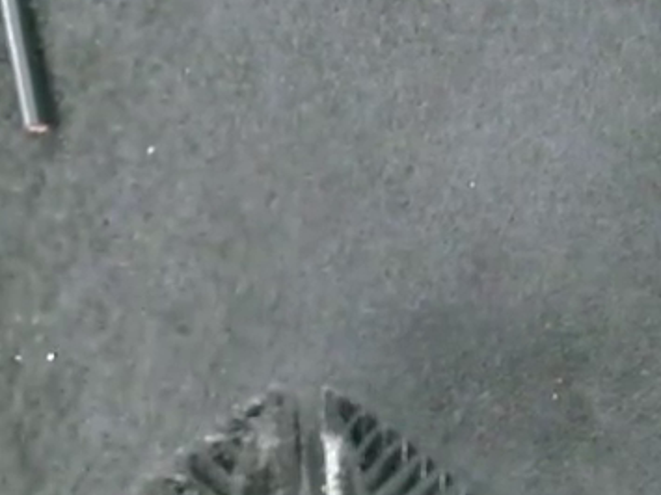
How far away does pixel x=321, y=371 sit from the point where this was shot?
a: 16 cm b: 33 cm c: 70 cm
a
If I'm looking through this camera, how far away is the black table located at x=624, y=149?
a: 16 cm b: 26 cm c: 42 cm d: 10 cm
a
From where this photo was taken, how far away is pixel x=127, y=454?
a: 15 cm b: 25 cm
a
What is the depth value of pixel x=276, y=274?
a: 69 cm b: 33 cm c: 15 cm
c
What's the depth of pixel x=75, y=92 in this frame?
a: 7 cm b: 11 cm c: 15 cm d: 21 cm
c
